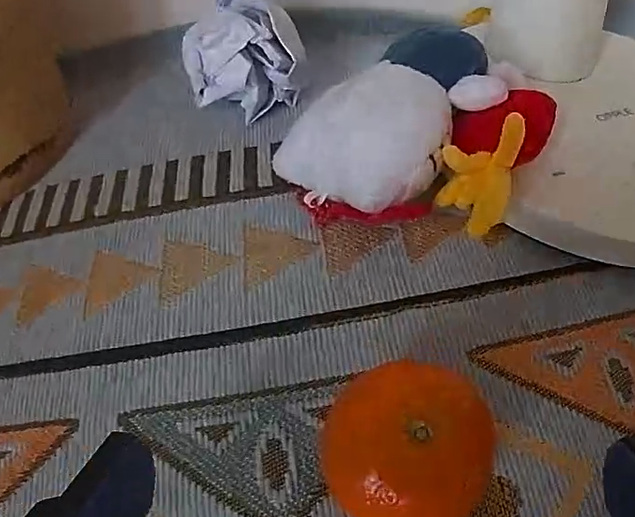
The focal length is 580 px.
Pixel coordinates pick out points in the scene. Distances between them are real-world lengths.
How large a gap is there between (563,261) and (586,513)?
0.085 metres

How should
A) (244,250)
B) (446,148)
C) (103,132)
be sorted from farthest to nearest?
(103,132), (244,250), (446,148)

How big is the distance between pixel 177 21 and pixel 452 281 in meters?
0.191

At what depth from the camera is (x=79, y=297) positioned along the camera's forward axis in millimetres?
179

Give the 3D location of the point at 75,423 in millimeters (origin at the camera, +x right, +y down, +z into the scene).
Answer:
(-70, 46, 149)

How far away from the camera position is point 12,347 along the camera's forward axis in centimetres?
16.7

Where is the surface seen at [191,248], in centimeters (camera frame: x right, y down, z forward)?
(-4.2, -0.3, 19.0)

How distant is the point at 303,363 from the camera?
15.9 centimetres

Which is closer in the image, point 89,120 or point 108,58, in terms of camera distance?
point 89,120

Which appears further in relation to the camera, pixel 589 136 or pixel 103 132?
pixel 103 132

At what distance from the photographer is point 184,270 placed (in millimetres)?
184

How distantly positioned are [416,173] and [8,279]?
14.6cm

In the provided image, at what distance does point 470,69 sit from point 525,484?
0.130m

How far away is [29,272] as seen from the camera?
188 mm

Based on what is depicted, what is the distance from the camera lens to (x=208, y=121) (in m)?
0.237

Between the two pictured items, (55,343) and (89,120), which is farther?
(89,120)

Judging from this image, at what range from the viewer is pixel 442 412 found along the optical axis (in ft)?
0.372

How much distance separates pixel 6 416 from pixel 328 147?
12.9cm

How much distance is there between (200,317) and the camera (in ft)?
0.561

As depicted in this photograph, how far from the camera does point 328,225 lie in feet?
0.634

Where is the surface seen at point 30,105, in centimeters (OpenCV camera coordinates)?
(-11.6, -6.1, 20.5)

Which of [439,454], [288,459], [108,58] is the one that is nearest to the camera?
[439,454]
